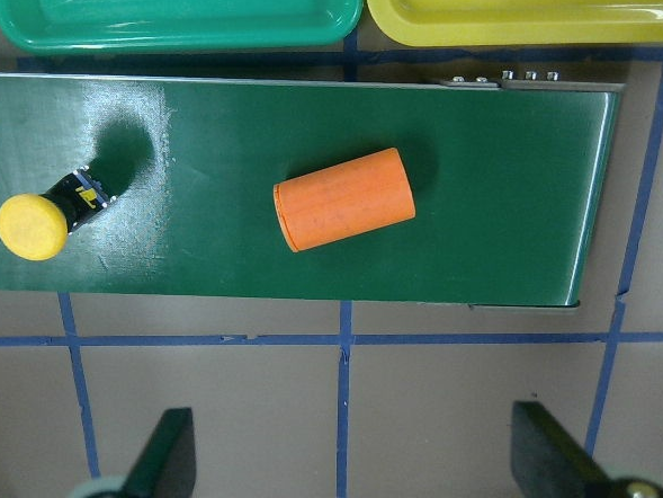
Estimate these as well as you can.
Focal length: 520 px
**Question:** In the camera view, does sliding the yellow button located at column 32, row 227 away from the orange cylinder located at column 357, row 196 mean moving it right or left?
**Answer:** left

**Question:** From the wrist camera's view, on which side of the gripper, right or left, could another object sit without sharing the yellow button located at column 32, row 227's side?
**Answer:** right

